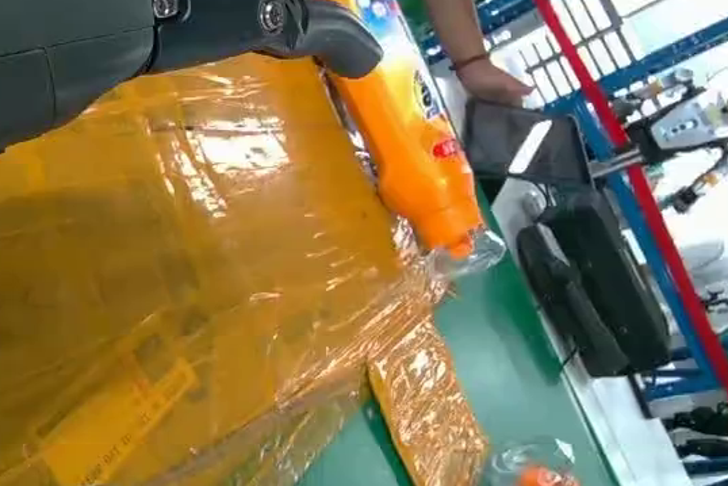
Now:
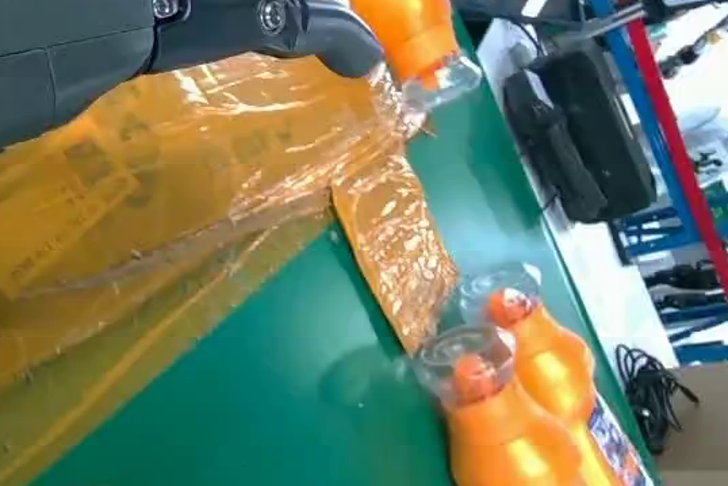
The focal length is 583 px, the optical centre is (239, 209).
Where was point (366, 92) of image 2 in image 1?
[397, 264]
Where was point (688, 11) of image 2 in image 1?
[682, 154]
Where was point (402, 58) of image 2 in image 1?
[430, 229]
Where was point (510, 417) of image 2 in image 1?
out of view
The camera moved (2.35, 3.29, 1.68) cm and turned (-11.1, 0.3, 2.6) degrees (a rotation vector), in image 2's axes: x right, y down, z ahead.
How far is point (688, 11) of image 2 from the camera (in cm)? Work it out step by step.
In image 1: (682, 154)
Lens distortion: too large to triangulate
Estimated depth ≈ 307.5 cm
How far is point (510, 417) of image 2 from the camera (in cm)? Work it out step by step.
In image 1: out of view, so can't triangulate
Estimated depth ≈ 32.9 cm
